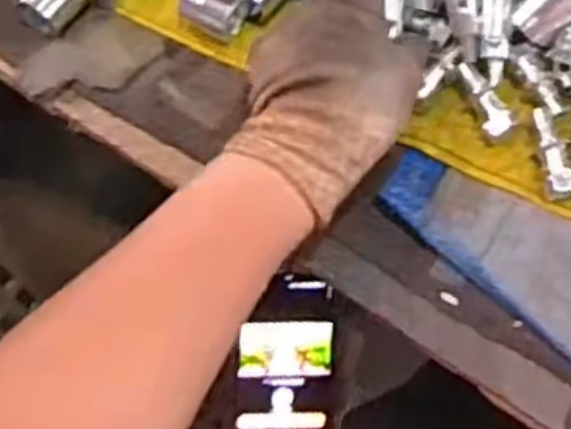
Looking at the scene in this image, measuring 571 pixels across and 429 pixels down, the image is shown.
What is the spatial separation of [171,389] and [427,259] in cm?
14.6

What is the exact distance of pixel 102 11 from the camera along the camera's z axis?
60.5 centimetres

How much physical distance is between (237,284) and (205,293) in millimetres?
16

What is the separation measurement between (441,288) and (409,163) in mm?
74

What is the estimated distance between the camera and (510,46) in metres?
0.54

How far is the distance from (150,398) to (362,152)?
150mm

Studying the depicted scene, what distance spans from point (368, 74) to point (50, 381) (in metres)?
0.20

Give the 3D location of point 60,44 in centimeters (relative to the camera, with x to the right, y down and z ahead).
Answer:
(-13.5, -10.4, 59.7)

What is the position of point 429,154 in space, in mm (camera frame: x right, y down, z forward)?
(81, -33, 530)

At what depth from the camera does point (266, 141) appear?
470 mm

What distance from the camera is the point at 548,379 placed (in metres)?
0.48

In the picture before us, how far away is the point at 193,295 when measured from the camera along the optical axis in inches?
18.09

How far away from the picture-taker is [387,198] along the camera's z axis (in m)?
0.52

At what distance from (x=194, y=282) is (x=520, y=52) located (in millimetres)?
235

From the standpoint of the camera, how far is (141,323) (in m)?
0.46

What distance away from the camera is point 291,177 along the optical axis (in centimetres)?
45.9

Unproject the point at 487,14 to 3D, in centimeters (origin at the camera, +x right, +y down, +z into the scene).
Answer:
(11.7, -11.6, 53.9)

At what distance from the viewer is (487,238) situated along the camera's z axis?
20.27 inches
